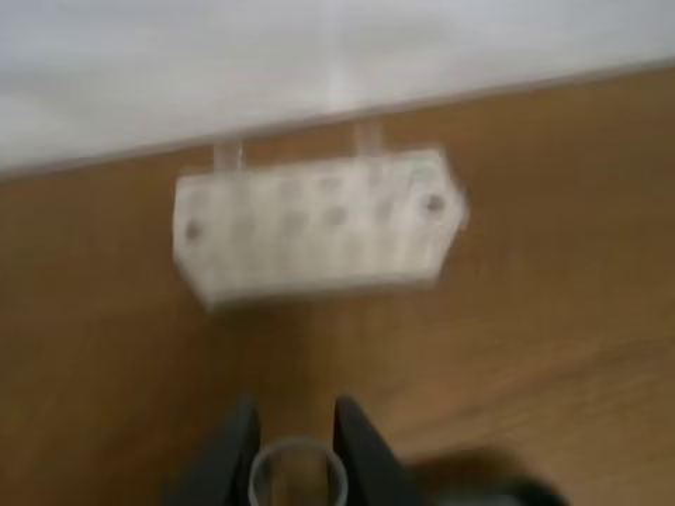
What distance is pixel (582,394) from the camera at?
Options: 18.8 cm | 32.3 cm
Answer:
32.3 cm
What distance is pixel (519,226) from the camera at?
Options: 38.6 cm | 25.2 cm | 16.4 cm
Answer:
38.6 cm
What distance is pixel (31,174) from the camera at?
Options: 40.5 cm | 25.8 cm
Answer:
40.5 cm
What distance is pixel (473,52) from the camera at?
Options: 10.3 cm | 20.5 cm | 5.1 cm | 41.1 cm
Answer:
41.1 cm
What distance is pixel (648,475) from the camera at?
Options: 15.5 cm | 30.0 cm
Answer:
30.0 cm
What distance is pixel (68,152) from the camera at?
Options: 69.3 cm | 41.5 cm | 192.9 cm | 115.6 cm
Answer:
41.5 cm
